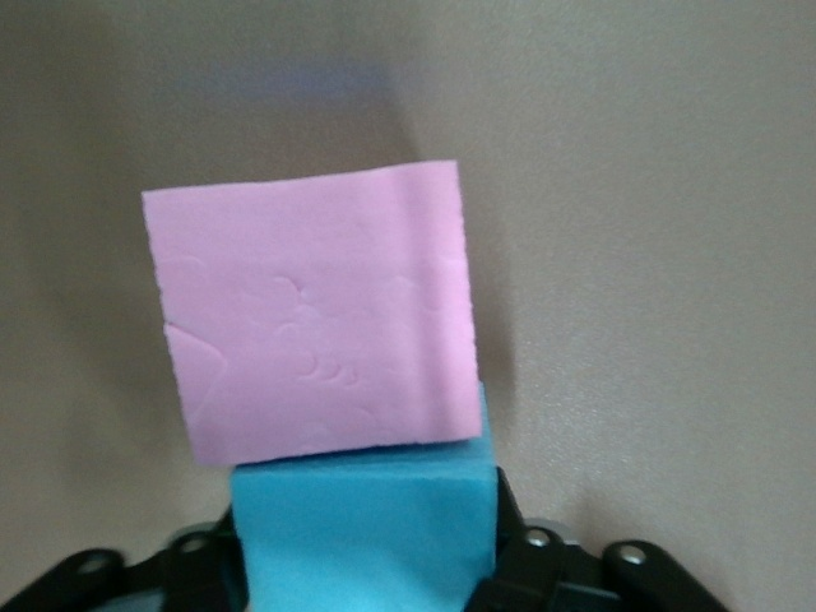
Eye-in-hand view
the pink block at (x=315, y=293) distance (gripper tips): 9.0 centimetres
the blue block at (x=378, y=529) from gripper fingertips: 5.6 centimetres
